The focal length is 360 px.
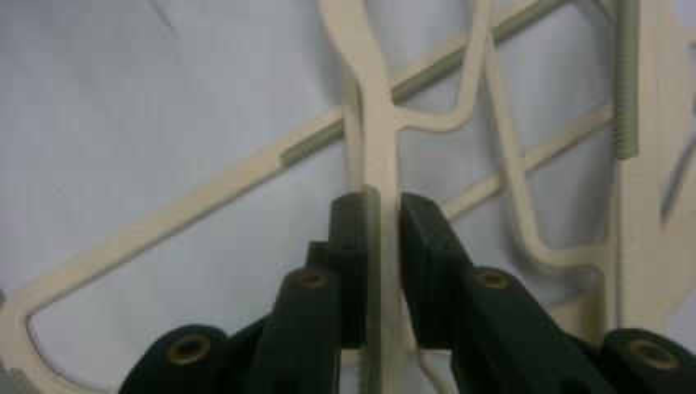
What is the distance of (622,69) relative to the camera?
0.11 metres

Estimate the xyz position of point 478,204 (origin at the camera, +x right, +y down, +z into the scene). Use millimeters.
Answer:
(50, 3, 136)

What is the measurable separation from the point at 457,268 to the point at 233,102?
0.12 m

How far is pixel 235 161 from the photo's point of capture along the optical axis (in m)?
0.15

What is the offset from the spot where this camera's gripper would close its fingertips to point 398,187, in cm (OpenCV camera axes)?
(0.6, -0.9, -0.8)

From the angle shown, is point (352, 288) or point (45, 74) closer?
point (352, 288)

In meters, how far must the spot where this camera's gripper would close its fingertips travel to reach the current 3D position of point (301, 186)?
0.04

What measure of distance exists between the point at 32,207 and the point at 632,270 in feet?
0.74

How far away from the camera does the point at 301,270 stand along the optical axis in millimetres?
72

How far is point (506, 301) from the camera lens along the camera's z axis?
6.2 centimetres

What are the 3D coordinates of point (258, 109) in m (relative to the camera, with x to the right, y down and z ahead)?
(-0.039, -0.038, 0.155)

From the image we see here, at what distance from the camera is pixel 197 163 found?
0.15 metres

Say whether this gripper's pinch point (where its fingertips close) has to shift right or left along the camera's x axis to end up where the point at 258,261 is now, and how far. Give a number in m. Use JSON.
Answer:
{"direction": "left", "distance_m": 0.044}

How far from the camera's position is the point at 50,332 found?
0.14 meters

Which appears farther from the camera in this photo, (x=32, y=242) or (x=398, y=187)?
(x=32, y=242)

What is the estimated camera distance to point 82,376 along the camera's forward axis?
138 mm

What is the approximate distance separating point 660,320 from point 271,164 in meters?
0.13

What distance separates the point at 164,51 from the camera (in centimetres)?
16.7

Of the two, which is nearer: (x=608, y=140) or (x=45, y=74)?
(x=608, y=140)

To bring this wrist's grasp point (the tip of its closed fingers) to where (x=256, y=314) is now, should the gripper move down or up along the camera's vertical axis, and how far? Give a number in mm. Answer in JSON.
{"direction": "down", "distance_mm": 38}

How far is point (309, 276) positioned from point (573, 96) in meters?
0.13

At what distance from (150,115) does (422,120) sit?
123mm

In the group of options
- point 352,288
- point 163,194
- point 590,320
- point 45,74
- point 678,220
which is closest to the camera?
point 352,288

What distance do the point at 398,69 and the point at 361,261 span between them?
10.4cm

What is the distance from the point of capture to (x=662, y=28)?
125 millimetres

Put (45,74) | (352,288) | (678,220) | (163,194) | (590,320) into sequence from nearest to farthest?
(352,288)
(590,320)
(678,220)
(163,194)
(45,74)

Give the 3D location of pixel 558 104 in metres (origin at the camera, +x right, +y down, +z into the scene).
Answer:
(0.084, -0.037, 0.141)
